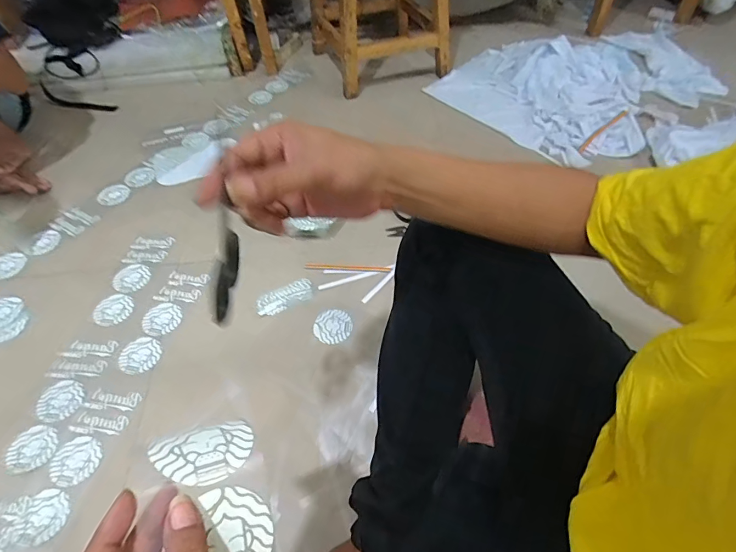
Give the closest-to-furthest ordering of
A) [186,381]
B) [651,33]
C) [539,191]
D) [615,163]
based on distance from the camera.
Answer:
[539,191]
[186,381]
[615,163]
[651,33]

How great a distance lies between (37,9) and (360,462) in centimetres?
145.4

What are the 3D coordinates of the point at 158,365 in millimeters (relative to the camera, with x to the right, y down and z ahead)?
(-343, 148, 721)

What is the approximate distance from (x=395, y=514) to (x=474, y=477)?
0.099 m

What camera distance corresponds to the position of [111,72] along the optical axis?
1229 millimetres

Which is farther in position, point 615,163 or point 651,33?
point 651,33

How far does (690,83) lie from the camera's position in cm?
113.9

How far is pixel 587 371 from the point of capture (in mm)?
470

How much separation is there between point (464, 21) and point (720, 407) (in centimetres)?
145.4

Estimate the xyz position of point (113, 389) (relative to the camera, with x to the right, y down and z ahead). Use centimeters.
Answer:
(-40.4, 18.1, 70.0)

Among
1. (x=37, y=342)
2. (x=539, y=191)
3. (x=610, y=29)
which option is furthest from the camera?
(x=610, y=29)

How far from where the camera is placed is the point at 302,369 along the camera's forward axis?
0.706m

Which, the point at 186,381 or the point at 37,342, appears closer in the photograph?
the point at 186,381

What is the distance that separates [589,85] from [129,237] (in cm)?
118.0

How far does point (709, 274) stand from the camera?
29.2 centimetres

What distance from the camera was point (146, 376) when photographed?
28.02 inches

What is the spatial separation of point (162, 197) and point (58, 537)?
0.636m

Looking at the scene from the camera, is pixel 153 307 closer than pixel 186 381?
No

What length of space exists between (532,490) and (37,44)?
163.0 centimetres

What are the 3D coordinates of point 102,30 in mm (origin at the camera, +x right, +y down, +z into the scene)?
(-759, -707, 1265)

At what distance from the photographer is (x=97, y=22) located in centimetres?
125.6

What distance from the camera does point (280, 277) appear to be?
2.957 feet

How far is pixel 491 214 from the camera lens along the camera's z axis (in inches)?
15.97
